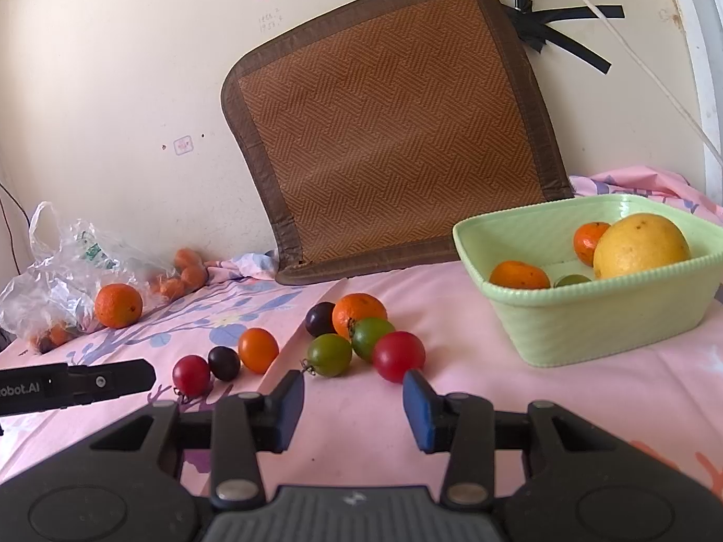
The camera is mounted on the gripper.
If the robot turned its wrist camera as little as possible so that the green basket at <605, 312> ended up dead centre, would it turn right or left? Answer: right
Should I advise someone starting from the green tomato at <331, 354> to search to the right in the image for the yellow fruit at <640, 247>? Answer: yes
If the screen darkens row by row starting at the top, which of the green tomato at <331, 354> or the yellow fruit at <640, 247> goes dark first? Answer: the yellow fruit
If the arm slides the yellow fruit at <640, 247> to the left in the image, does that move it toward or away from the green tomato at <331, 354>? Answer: toward
